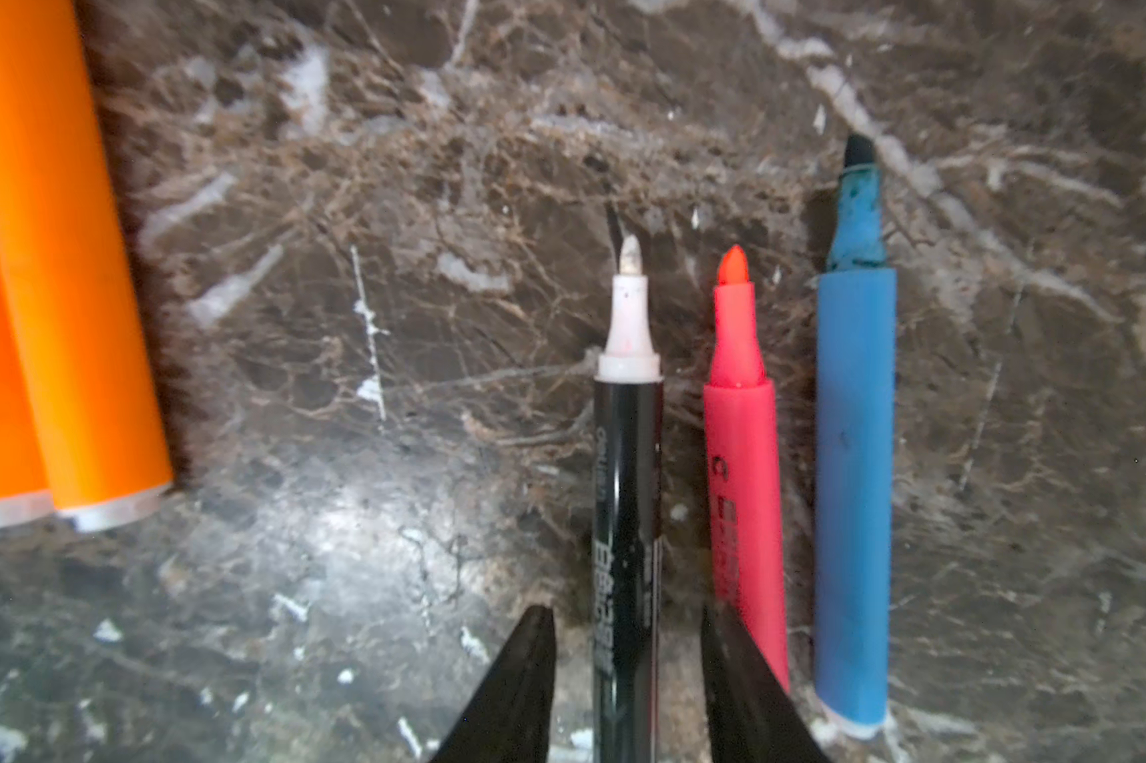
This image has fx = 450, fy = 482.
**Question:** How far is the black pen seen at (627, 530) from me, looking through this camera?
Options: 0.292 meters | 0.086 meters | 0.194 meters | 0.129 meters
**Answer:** 0.086 meters

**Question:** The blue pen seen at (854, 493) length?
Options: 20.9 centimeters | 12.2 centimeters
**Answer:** 12.2 centimeters

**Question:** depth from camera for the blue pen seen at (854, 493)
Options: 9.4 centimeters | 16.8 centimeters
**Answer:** 9.4 centimeters

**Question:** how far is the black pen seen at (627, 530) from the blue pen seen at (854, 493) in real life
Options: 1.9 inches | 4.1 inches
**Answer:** 1.9 inches

